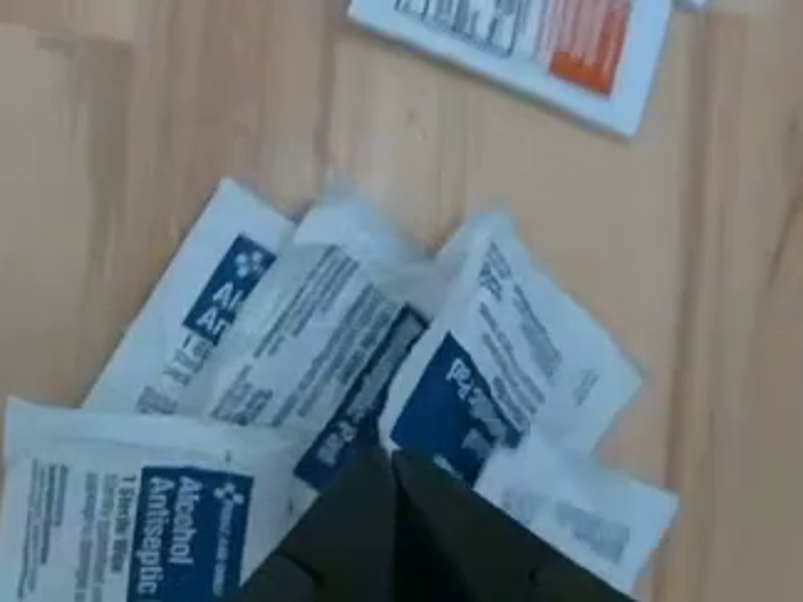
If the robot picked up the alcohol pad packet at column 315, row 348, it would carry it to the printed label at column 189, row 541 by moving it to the left in the frame.
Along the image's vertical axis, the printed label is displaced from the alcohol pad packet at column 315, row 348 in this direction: down.
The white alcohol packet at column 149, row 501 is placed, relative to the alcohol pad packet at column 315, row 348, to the left in this shot.
